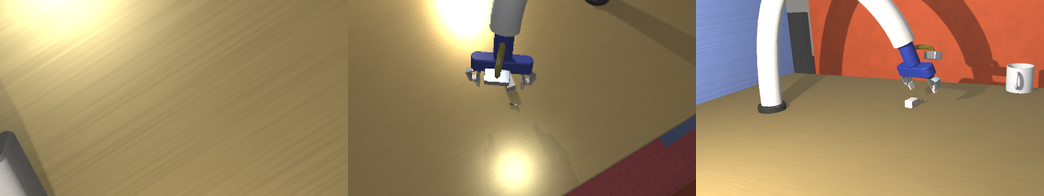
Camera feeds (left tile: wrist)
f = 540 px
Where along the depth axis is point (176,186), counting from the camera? About 15.2 cm
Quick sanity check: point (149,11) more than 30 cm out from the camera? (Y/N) N
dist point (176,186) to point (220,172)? About 1.3 cm
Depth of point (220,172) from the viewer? About 15.3 cm
